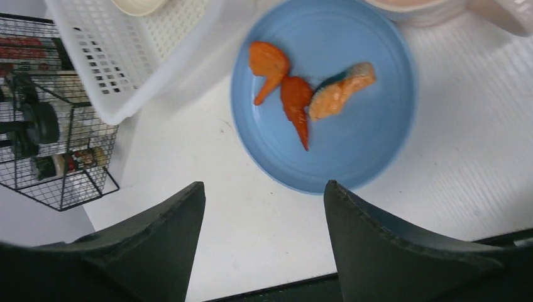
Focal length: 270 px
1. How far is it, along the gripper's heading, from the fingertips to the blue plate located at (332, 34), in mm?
178 millimeters.
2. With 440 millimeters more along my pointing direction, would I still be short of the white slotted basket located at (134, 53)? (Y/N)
N.
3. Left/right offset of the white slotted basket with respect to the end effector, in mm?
198 millimeters left.
